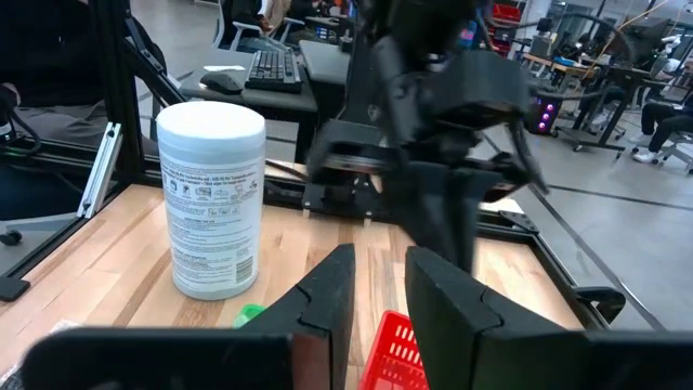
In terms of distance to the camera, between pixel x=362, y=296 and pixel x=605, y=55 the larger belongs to pixel x=605, y=55.
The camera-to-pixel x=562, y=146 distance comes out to 439 centimetres.
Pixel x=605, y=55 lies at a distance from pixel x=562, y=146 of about 109 centimetres.
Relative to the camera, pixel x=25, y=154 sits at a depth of 60 centimetres.
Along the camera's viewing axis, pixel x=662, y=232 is 281 centimetres out.
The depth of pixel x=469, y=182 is 24 centimetres.
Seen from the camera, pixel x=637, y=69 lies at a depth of 382 centimetres.
